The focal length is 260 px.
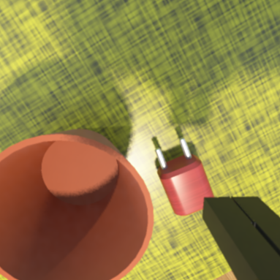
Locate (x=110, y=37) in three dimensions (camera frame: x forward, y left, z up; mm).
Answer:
(180, 20, 71)

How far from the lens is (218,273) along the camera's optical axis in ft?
0.79

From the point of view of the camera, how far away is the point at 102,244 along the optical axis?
16.5 centimetres

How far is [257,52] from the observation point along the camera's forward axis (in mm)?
194

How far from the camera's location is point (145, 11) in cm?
17.9

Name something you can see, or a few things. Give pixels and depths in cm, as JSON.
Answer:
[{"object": "cup", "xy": [61, 213], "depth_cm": 19.1}, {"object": "plug", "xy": [184, 181], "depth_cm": 18.5}]

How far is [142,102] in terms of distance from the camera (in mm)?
194

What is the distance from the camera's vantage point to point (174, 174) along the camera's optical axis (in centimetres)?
18.4

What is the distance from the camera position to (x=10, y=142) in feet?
0.63

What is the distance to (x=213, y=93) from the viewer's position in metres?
0.20
